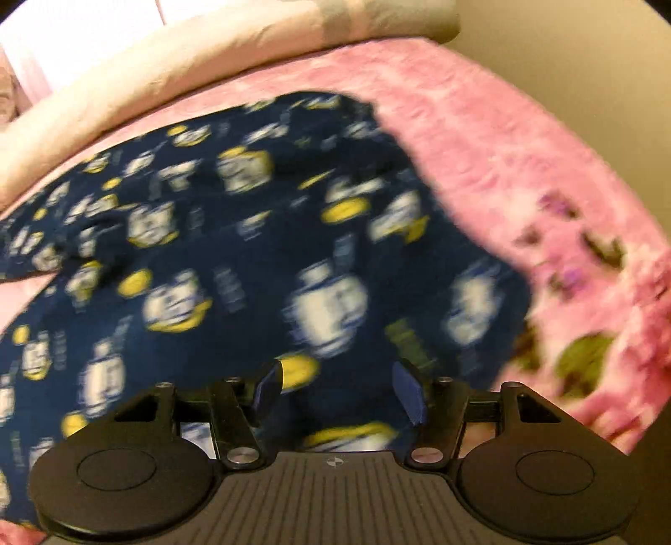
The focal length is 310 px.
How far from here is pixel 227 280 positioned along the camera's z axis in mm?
206

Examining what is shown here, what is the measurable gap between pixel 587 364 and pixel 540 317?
2.06 inches

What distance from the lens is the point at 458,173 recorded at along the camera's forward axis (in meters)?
0.254

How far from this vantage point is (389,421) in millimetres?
169

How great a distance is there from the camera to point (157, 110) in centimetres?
42.7

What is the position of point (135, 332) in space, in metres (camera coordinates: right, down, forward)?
(-0.133, 0.026, 0.195)

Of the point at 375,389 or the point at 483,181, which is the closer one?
the point at 375,389

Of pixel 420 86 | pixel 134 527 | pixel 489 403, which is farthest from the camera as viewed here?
pixel 420 86

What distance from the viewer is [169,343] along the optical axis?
0.189m

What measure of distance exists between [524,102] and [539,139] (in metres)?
0.106

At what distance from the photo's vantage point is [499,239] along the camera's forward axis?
218 mm

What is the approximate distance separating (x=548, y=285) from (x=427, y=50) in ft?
1.557

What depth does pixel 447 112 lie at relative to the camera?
307 mm

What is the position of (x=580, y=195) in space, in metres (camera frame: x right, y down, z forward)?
(0.249, -0.097, 0.230)

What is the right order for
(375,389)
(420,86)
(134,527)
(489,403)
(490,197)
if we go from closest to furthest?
1. (134,527)
2. (489,403)
3. (375,389)
4. (490,197)
5. (420,86)

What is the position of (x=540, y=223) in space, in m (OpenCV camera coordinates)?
(0.178, -0.059, 0.220)

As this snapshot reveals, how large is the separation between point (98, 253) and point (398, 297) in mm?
242

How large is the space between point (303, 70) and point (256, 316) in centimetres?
41.9

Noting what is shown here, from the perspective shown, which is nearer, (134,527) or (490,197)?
(134,527)

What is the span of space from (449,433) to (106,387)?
0.218m

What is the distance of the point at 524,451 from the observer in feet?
0.176

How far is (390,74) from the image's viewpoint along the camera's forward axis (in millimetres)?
372

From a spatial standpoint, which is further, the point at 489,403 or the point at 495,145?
the point at 495,145
